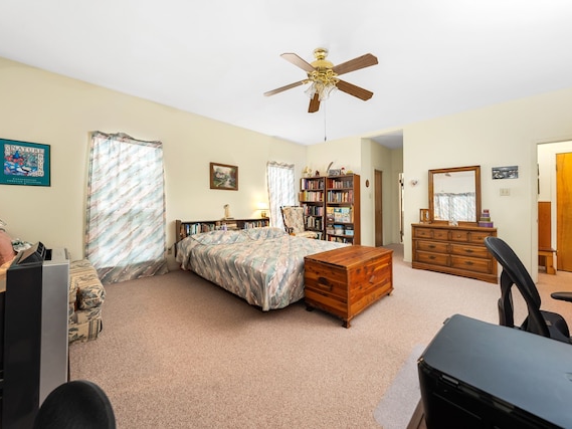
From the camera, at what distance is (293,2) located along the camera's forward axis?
75.7 inches

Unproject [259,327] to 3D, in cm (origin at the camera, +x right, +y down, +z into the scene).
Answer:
(-25, 107, 229)

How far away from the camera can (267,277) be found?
230 centimetres

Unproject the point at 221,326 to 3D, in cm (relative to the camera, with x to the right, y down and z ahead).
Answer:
(-62, 107, 231)

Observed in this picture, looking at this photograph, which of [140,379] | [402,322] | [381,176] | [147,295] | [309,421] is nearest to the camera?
[309,421]

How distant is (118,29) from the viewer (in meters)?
2.20

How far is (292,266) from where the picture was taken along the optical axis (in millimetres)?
2544

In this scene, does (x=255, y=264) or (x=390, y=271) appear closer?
(x=255, y=264)

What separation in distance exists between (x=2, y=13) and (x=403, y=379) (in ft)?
14.2

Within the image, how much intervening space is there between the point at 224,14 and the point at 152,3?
0.57 m

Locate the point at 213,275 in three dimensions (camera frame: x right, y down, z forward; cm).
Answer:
(-94, 79, 309)

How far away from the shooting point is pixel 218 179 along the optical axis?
179 inches

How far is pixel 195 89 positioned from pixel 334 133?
303 centimetres

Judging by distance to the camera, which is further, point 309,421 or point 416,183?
point 416,183

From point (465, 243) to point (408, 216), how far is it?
3.69 feet

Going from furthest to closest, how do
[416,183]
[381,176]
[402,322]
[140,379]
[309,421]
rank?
[381,176] → [416,183] → [402,322] → [140,379] → [309,421]

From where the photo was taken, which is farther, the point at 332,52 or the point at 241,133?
the point at 241,133

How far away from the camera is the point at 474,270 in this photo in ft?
12.0

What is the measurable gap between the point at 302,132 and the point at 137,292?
13.6 feet

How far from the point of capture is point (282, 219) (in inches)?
218

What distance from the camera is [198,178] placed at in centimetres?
429

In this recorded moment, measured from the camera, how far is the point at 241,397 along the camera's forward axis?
4.86 feet

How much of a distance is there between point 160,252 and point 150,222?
0.51 metres
